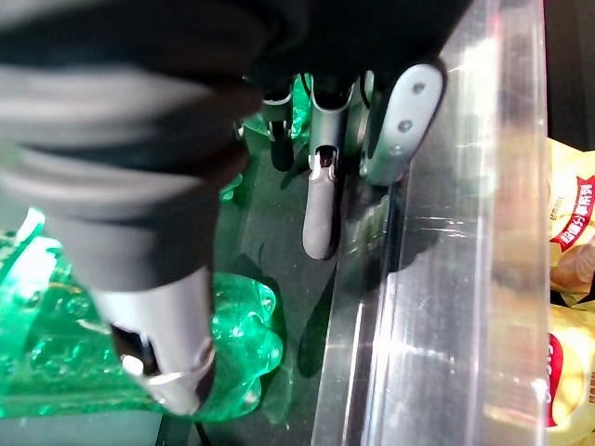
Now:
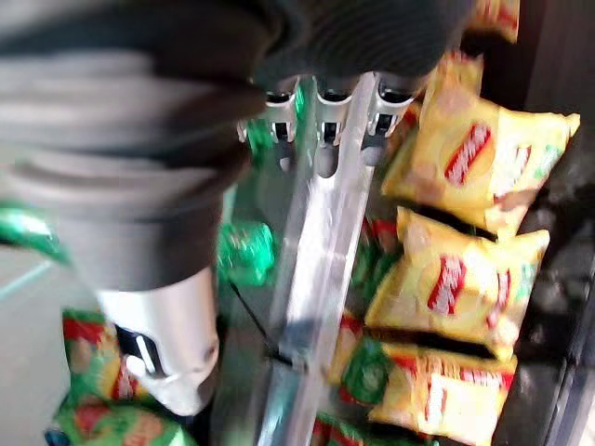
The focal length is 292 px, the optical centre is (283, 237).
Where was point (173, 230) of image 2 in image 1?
on the gripper
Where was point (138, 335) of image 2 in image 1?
on the gripper
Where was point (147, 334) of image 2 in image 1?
on the gripper
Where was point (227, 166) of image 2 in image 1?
on the gripper
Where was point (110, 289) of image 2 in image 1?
on the gripper
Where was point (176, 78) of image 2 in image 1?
on the gripper
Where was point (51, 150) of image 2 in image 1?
on the gripper
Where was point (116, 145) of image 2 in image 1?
on the gripper
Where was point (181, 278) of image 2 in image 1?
on the gripper
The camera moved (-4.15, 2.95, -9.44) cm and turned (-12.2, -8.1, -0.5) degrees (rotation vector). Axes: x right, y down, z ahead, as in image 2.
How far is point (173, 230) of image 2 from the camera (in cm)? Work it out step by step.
Same point in image 1: it moves with the camera, so can't triangulate
Depth ≈ 5.6 cm
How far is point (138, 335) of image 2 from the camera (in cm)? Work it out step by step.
Same point in image 1: it moves with the camera, so can't triangulate
Depth ≈ 6.7 cm
